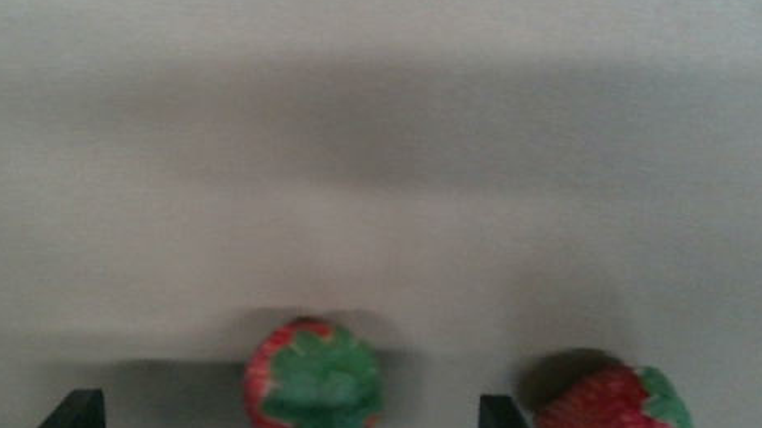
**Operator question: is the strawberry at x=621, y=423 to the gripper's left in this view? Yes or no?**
No.

